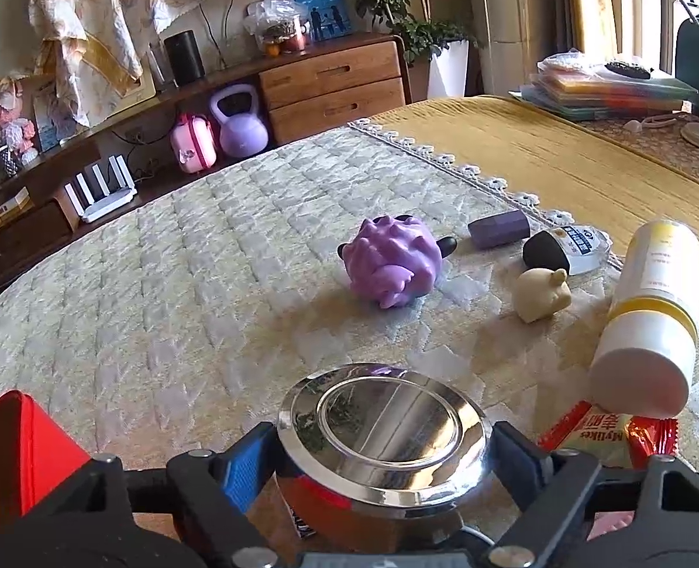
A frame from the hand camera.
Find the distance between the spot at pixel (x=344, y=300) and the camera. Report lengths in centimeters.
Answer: The spot at pixel (x=344, y=300) sits about 25.7cm away.
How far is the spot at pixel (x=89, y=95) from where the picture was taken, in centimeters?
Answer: About 135.3cm from the camera.
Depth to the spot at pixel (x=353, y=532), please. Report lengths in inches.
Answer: The camera is 4.2in from the spot at pixel (x=353, y=532).
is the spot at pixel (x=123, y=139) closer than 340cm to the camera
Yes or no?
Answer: Yes.
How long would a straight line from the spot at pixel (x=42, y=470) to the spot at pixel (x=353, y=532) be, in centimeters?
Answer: ~13.0cm
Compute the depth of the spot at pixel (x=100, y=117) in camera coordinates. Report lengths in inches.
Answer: Approximately 55.8in.
